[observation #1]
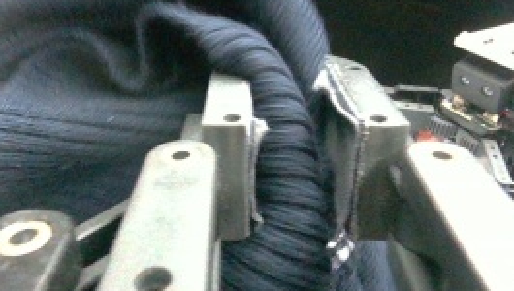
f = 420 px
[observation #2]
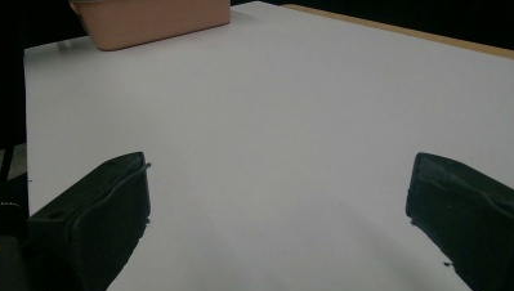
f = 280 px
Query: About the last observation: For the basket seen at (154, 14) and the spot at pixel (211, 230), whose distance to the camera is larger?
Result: basket seen at (154, 14)
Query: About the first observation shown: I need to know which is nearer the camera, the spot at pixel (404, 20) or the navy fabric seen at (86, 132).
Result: navy fabric seen at (86, 132)
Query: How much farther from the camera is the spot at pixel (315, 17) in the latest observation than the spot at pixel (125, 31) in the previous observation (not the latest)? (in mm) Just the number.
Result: 449
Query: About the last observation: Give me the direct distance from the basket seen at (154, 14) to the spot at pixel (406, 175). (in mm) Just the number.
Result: 433
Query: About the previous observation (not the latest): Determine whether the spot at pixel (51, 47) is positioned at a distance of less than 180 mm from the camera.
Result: Yes.
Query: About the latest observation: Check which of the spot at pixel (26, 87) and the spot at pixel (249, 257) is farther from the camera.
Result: spot at pixel (26, 87)
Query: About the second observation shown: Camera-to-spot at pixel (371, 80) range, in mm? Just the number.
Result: 337
